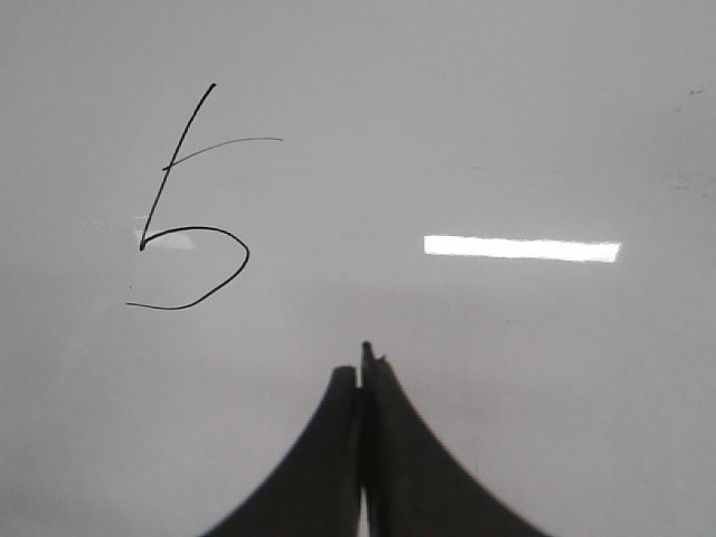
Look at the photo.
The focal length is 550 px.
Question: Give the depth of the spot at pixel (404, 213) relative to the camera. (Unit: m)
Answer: In camera coordinates, the spot at pixel (404, 213) has a depth of 0.375 m.

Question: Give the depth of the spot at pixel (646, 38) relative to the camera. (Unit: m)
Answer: In camera coordinates, the spot at pixel (646, 38) has a depth of 0.349 m.

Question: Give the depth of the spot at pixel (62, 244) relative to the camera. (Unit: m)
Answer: In camera coordinates, the spot at pixel (62, 244) has a depth of 0.424 m.

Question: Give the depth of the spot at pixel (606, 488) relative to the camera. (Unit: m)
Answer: In camera coordinates, the spot at pixel (606, 488) has a depth of 0.343 m.

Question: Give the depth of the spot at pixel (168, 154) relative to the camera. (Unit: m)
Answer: In camera coordinates, the spot at pixel (168, 154) has a depth of 0.409 m.

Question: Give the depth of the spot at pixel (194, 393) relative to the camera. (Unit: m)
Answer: In camera coordinates, the spot at pixel (194, 393) has a depth of 0.399 m.

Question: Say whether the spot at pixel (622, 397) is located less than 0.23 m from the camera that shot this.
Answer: No.

